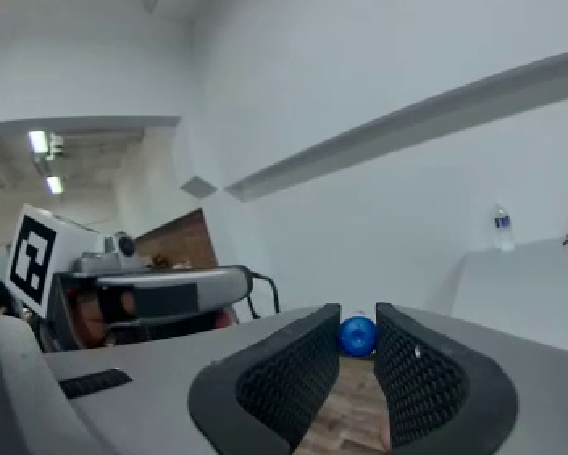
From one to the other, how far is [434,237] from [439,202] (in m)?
0.170

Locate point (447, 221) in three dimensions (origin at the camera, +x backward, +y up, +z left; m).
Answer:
(-0.886, 0.005, -0.690)

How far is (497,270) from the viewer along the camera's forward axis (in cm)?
65.0

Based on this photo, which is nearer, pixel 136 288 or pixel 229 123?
pixel 136 288

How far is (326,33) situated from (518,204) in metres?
1.131

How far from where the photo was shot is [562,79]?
15.23 inches

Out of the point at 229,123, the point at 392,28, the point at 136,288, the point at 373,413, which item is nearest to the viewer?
the point at 136,288

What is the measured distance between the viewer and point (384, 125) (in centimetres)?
95.4

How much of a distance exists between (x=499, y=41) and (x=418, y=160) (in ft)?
1.874

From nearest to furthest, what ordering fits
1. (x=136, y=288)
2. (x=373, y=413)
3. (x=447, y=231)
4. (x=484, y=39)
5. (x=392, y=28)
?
1. (x=136, y=288)
2. (x=484, y=39)
3. (x=392, y=28)
4. (x=447, y=231)
5. (x=373, y=413)

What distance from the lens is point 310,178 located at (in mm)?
1345

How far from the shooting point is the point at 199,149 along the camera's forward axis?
1711mm

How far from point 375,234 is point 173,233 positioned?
273.5 cm

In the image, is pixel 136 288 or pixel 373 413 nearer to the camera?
pixel 136 288

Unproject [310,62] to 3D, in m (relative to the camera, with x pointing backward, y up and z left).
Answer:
(-0.994, 0.778, -0.090)

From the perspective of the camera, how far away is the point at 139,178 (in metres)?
3.532

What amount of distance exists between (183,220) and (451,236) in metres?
2.717

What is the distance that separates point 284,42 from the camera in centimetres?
106.8

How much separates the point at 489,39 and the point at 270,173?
1.354m

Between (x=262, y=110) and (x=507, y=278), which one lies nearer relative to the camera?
(x=507, y=278)

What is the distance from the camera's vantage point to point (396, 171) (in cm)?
98.7

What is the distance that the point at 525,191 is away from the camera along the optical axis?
624 millimetres

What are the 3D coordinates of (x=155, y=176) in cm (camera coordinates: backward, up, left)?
(-301.4, 58.5, 163.1)
